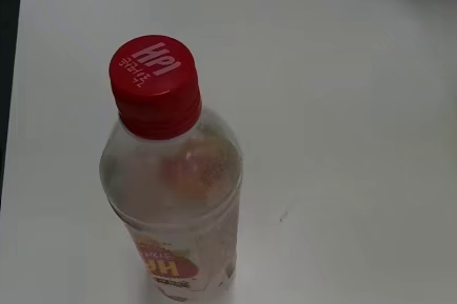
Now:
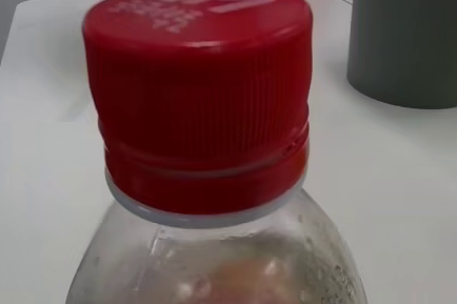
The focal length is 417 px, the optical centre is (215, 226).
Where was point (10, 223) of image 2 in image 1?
[56, 66]
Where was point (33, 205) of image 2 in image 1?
[73, 51]
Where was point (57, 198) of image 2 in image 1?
[93, 46]
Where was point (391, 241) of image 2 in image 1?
[356, 121]
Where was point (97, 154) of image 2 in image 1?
[128, 3]
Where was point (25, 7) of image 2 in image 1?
out of view
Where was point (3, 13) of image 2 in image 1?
out of view
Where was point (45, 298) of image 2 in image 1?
[85, 132]
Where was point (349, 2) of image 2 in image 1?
out of view
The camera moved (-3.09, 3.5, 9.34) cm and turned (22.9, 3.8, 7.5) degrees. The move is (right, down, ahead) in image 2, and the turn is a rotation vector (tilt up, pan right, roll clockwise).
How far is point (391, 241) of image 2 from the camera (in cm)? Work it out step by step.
In image 1: (356, 121)
Lens distortion: small
With the camera's turn undone = (356, 121) rotated by (-22.9, -3.8, -7.5) degrees = (319, 275)
Parallax in x = 319 - 391 = -72 px
Pixels from centre = 319 - 215 = 104 px
Depth = (focal length × move right - pixels from centre × move ahead) / parallax = (417 × (-3.09) - 104 × 9.34) / (-72) = (-1288.53 - 971.36) / (-72) = -2259.89 / (-72) = 31.4 cm
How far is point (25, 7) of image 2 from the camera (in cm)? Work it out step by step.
In image 1: out of view, so can't triangulate
Depth ≈ 78.3 cm
